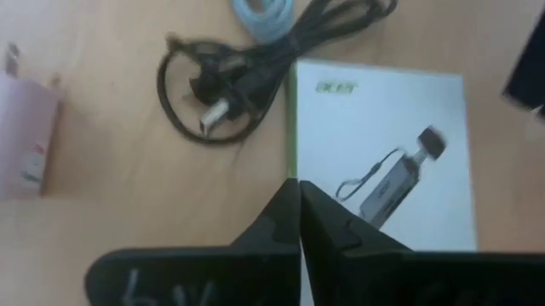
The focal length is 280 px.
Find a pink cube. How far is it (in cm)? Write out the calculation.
Location: (27, 135)
Opposite edges: (30, 79), (30, 199)
Apparent size = 199 − 79 = 120 px
Actual size ≈ 4.7 cm
Distance = focal length × actual size / apparent size = 280 × 4.7 / 120 = 11.0 cm
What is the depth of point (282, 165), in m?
0.130
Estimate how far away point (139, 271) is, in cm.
3.5
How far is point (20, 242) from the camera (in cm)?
11.1
